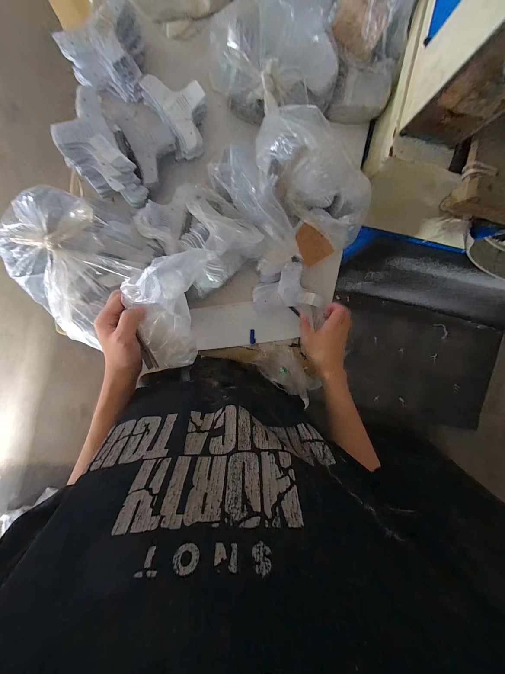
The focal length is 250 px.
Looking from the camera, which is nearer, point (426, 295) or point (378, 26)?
point (378, 26)

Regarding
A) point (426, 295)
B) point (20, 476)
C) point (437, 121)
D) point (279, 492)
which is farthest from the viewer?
point (20, 476)

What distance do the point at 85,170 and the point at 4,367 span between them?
149.6 cm

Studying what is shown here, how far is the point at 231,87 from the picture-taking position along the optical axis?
1.625 feet

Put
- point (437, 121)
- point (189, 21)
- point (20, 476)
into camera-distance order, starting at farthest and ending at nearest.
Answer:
point (20, 476) → point (189, 21) → point (437, 121)

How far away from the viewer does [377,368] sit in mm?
1589

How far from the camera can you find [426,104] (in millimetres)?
382

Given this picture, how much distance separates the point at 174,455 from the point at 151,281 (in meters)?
0.200

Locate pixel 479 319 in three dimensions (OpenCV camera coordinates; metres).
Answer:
(1.331, -0.105, 1.459)

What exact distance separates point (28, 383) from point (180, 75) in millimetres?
1628

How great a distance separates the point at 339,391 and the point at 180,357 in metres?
0.286

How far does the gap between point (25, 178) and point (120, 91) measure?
134.7 cm

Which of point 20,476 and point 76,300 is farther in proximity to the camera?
point 20,476

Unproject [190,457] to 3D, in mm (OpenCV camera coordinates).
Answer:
(-66, 127, 261)

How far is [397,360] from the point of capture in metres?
1.539

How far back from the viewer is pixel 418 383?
1.531 metres

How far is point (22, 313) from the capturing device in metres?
1.283

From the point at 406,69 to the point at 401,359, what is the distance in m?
1.407

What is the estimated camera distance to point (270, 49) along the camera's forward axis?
17.48 inches

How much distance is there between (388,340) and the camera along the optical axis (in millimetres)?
1535

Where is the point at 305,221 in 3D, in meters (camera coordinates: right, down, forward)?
(0.111, -0.241, 0.518)

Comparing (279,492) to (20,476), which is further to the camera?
(20,476)

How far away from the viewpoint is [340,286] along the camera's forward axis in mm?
1451
